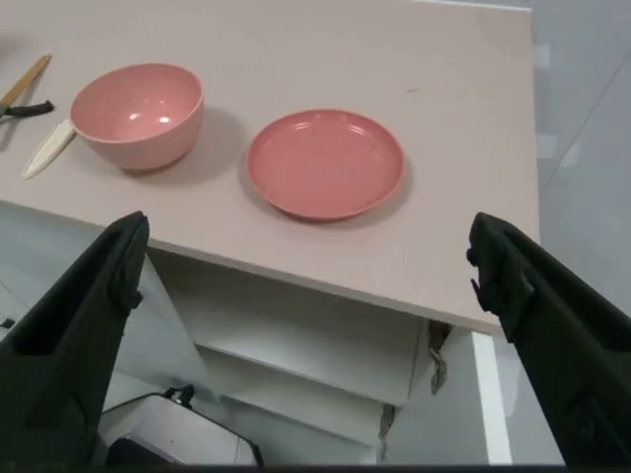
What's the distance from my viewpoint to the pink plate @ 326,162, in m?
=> The depth is 0.484 meters.
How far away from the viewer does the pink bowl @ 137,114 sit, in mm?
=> It's roughly 522 millimeters from the lens.
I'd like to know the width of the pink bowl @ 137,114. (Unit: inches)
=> That'd be about 5.7 inches.
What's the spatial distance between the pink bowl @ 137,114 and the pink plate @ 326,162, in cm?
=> Roughly 23.8 centimeters.
